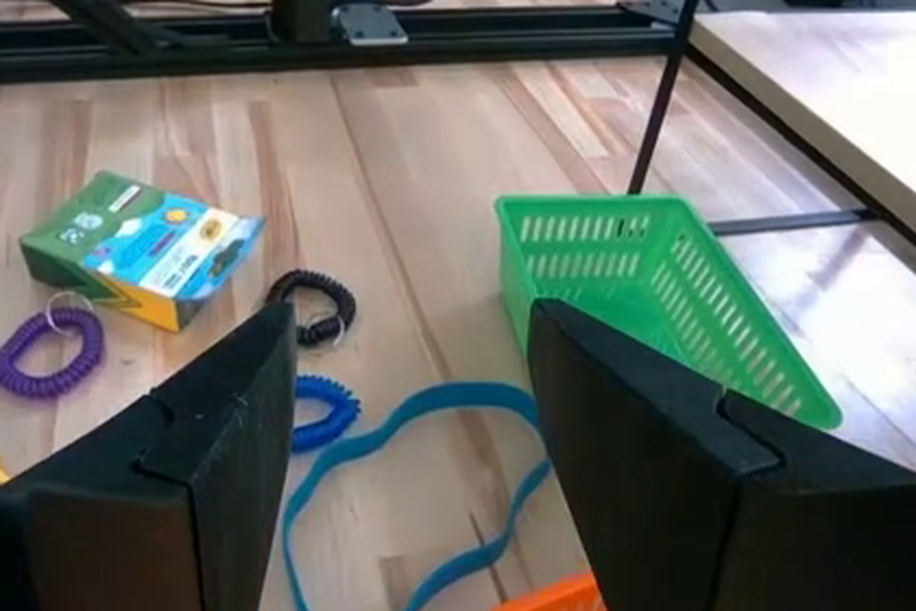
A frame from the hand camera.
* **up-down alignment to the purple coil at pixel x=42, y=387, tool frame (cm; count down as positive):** 13.3
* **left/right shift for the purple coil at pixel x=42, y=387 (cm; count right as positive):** -16.1
